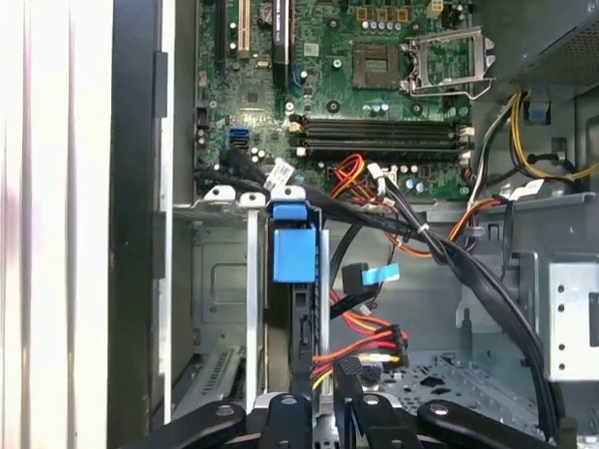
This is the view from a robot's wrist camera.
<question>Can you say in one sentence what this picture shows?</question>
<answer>It shows the inside of an open computer case from above, with a green motherboard at the top, bundles of black and colored cables, a blue piece near the middle, and my black gripper at the bottom.</answer>
<question>What's the spatial distance between the blue tag near (368, 274) and pixel (44, 208)? Use meters. Reply in plain English.</question>
<answer>They're about 0.31 m apart.</answer>
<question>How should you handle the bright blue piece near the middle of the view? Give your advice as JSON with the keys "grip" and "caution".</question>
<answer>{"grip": "Grasp it gently and avoid twisting it", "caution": "Keep clear of the nearby wires so they don't snag"}</answer>
<question>How far off is the point near (292, 257) from whoever took this picture? Use meters. Reply in plain English.</question>
<answer>Estimated at 0.19 m.</answer>
<question>Report the point-to-point distance between the point near (292, 257) and pixel (478, 273). Use meters. Reply in plain English.</question>
<answer>Roughly 0.13 m.</answer>
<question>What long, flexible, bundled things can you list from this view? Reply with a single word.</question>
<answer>Cables</answer>
